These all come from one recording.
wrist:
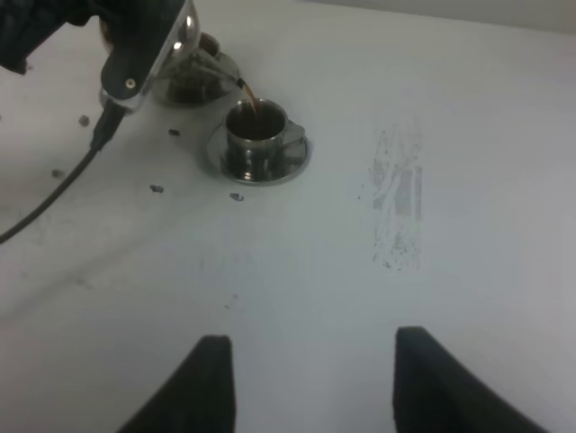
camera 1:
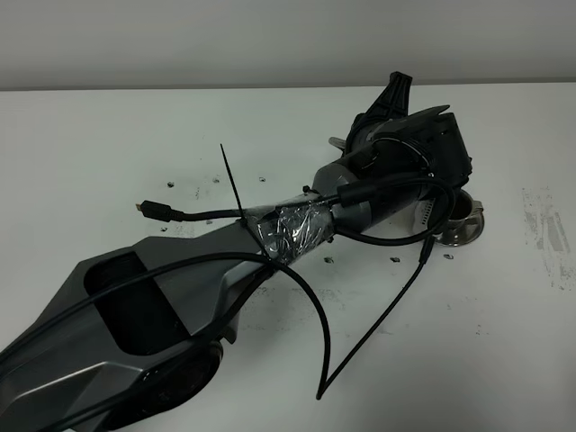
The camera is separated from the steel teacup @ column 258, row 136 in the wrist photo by 49.2 cm.
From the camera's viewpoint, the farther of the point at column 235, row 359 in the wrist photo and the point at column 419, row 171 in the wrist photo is the point at column 419, row 171 in the wrist photo.
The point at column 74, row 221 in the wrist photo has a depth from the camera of 45.1 cm.
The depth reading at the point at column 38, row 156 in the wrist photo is 49.7 cm.
